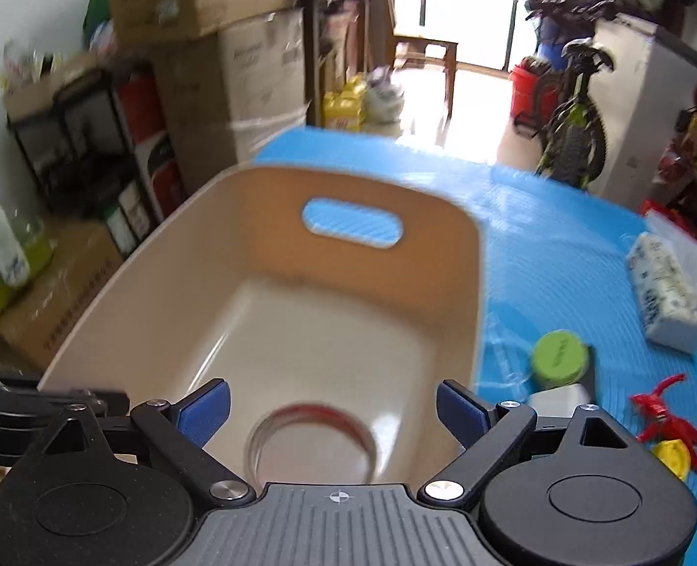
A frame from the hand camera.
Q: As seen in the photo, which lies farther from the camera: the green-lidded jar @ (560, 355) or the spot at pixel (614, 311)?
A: The more distant is the spot at pixel (614, 311).
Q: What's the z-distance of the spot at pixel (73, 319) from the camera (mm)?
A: Roughly 708 mm from the viewpoint.
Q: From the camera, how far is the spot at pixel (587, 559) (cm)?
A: That's 3.2 cm.
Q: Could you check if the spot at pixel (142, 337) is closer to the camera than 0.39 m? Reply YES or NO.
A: YES
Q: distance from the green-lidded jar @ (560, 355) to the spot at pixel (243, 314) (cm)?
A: That's roughly 27.6 cm.
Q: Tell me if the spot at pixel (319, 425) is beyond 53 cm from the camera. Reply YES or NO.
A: NO
